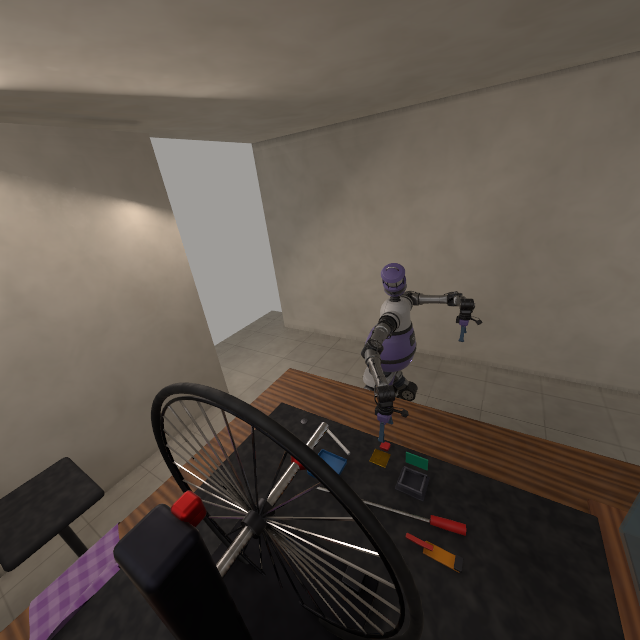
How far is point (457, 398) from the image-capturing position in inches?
107.20

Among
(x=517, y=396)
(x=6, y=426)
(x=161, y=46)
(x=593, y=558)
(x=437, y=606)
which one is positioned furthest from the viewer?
(x=517, y=396)

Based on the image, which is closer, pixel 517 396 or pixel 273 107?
pixel 273 107

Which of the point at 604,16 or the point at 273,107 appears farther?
the point at 273,107

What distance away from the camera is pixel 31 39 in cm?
93.8

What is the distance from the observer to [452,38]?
1302 mm

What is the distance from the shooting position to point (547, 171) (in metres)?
2.228

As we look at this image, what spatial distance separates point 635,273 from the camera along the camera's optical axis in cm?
221.3

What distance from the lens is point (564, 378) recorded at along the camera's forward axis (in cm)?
277.7

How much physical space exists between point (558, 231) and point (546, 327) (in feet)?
2.872

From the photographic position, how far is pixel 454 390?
2825 mm

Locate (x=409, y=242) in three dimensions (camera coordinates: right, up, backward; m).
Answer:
(0.935, 0.810, -2.995)

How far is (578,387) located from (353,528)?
2.777 m

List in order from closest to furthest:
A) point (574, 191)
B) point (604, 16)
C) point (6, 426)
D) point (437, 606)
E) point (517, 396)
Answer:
point (437, 606) < point (604, 16) < point (6, 426) < point (574, 191) < point (517, 396)

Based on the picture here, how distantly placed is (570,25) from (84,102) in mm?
2424

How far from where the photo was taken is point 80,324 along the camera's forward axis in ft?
6.373

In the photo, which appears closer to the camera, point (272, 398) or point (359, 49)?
point (359, 49)

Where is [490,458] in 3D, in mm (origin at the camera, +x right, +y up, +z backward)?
(793, -644, -1334)

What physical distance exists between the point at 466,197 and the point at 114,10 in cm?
258.8

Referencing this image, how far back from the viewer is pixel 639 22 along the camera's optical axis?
4.505 ft

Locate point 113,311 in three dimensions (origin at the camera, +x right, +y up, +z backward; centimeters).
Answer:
(-151.3, 6.2, -210.1)

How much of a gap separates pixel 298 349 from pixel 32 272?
2669 millimetres

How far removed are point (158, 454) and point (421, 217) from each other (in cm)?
327.8
